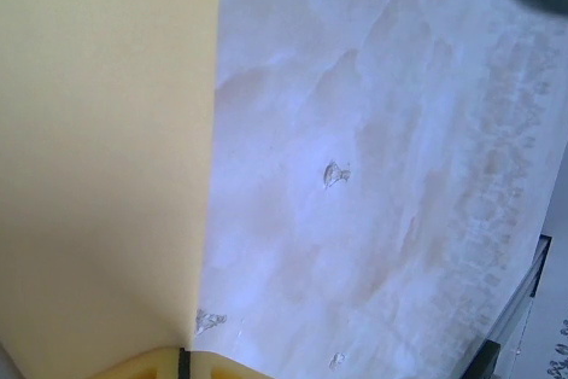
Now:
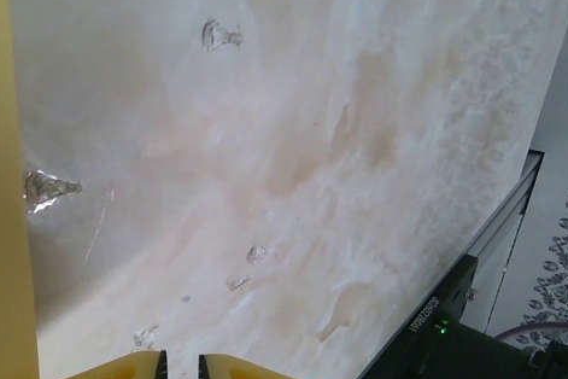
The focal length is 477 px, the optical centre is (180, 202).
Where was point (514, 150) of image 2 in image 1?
[529, 238]
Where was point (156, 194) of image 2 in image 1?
[275, 316]
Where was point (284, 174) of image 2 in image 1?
[364, 285]
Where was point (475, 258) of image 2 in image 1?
[498, 345]
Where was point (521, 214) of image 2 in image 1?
[531, 296]
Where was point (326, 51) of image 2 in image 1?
[404, 174]
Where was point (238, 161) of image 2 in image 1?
[334, 278]
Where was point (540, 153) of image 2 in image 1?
[548, 238]
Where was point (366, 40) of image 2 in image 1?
[431, 161]
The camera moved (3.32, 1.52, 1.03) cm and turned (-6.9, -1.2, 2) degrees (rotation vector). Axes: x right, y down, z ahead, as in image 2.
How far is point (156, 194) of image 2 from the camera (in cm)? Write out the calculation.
Same point in image 1: (275, 316)
Lens distortion: small
Without the rotation = (275, 316) rotated by (6.9, 1.2, -2) degrees = (286, 254)
Parallax in x = 286 − 156 = 130 px
Pixels from centre = 286 − 180 = 106 px
Depth = (focal length × move right − pixels from centre × move ahead) / parallax = (477 × 3.32 − 106 × 1.03) / 130 = (1583.64 − 109.18) / 130 = 1474.46 / 130 = 11.3 cm
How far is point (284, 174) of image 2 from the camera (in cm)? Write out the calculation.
Same point in image 1: (364, 285)
Lens distortion: small
Without the rotation = (364, 285) rotated by (6.9, 1.2, -2) degrees = (375, 221)
Parallax in x = 375 − 284 = 91 px
Pixels from centre = 375 − 180 = 195 px
Depth = (focal length × move right − pixels from centre × move ahead) / parallax = (477 × 3.32 − 195 × 1.03) / 91 = (1583.64 − 200.85) / 91 = 1382.79 / 91 = 15.2 cm
